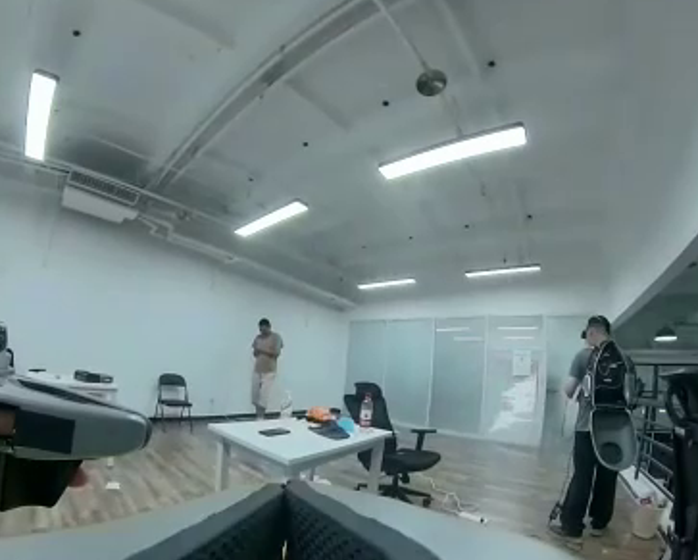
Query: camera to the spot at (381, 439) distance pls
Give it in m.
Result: about 1.56 m
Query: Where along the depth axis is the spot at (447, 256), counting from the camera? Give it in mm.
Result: about 6451 mm
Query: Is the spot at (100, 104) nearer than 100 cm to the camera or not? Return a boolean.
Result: false
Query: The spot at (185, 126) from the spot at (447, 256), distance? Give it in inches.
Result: about 214 in
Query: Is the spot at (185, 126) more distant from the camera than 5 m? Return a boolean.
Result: false
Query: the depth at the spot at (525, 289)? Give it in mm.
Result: about 5639 mm
